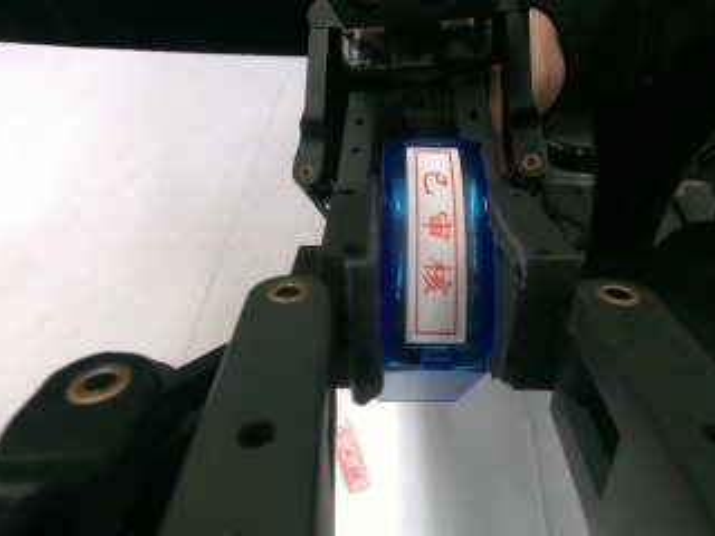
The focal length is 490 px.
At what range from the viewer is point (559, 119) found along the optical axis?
81.5 centimetres

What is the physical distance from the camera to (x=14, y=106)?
43.9 centimetres

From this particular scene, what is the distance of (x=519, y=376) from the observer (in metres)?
0.092

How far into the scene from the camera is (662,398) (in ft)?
0.181

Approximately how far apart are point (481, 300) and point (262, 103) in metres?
0.385

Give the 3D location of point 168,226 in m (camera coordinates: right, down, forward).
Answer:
(-0.126, -0.028, 0.334)

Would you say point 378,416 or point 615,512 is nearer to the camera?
point 615,512

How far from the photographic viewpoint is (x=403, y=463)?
0.736 feet

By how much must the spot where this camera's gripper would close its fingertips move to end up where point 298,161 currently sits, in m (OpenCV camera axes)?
(-0.032, -0.031, 0.056)

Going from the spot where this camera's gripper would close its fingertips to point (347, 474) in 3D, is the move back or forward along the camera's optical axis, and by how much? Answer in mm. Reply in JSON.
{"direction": "forward", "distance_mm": 115}

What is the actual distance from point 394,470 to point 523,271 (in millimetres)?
168

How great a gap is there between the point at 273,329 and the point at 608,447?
5.3cm

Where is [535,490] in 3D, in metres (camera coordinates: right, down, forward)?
(0.081, 0.101, 0.214)

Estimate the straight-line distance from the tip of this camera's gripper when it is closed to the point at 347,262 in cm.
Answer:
2.7

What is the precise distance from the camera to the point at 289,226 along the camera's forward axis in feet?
1.087

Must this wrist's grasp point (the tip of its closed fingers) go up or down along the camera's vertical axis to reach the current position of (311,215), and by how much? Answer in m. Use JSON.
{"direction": "up", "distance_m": 0.032}

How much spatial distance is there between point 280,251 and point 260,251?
1.3 cm

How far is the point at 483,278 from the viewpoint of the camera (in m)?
0.099

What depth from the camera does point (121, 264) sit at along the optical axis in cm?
31.3

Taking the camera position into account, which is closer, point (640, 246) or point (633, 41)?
point (633, 41)

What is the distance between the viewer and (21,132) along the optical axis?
1.351 feet

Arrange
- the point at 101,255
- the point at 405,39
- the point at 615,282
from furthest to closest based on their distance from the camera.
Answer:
the point at 101,255, the point at 405,39, the point at 615,282

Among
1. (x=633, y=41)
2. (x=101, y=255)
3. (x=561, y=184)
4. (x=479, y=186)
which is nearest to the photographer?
(x=479, y=186)

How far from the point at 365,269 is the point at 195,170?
0.322m

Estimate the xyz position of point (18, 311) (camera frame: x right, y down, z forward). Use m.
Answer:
(-0.194, 0.025, 0.291)
